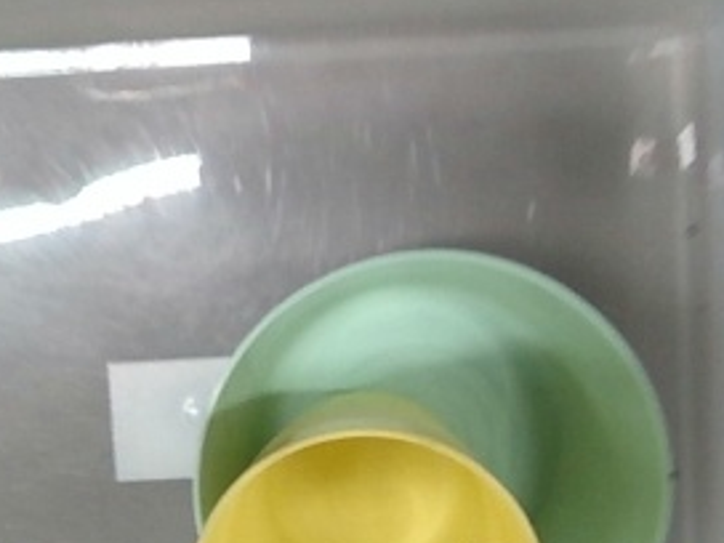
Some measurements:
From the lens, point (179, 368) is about 0.305 m away.
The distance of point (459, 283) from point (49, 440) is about 0.130 m.
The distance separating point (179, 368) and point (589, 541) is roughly 0.126 m.
